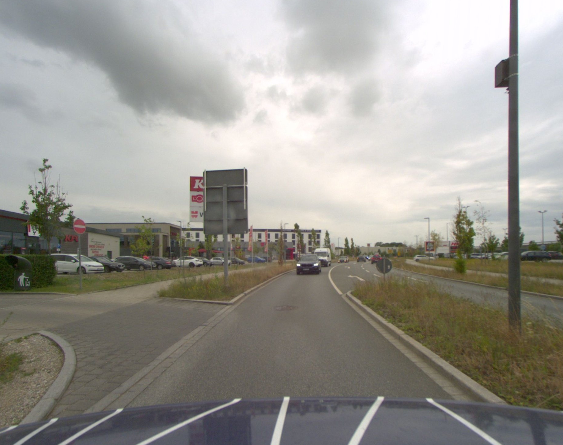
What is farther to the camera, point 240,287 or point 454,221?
point 454,221

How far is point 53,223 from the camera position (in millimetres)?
13590

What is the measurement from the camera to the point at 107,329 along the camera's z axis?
240 inches

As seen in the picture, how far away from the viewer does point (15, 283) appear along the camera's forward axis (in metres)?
11.2

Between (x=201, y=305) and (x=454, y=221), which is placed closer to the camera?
(x=201, y=305)

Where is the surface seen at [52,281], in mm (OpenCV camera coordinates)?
(-10496, 2735, 12757)

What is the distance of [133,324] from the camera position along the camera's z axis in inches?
258

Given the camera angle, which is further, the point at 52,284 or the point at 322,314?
the point at 52,284

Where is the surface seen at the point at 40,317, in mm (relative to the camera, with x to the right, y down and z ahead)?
(-6196, 2470, 7060)

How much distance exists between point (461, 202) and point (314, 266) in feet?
37.1

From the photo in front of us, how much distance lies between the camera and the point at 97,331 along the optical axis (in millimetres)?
5970

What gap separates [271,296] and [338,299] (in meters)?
2.71

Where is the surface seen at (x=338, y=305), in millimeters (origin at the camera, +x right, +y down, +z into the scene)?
(1857, 2695, 8726)

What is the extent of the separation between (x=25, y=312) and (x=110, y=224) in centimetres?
7209

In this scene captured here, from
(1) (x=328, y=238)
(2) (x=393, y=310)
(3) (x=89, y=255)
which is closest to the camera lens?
(2) (x=393, y=310)

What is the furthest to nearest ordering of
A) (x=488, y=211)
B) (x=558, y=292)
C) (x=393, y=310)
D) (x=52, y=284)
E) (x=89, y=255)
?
1. (x=89, y=255)
2. (x=488, y=211)
3. (x=52, y=284)
4. (x=558, y=292)
5. (x=393, y=310)

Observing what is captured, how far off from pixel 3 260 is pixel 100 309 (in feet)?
19.8

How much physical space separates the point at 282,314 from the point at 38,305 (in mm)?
7694

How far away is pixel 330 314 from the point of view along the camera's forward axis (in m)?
7.38

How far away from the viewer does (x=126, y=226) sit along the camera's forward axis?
7067 cm

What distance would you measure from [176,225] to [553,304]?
74089mm

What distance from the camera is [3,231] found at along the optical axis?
33.3 meters

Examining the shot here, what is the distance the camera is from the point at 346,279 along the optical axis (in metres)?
18.0
